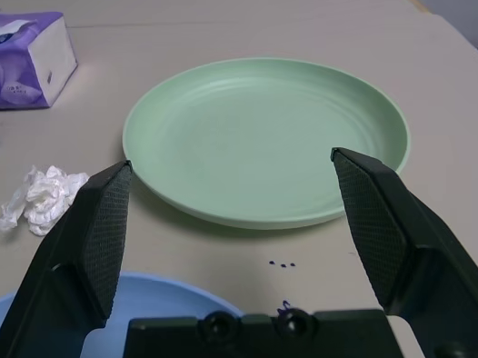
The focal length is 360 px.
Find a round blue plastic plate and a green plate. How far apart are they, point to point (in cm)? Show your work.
Round blue plastic plate: at (146, 295), depth ≈ 16.7 cm
Green plate: at (231, 140), depth ≈ 26.9 cm
Offset across the image ≈ 8.9 cm
Depth offset = 26.9 − 16.7 = 10.2 cm
Distance = √(offset across the image² + depth offset²) = √(8.9² + 10.2²) = 13.5 cm
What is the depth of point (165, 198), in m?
0.209
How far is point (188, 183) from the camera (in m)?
0.234
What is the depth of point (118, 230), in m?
0.110
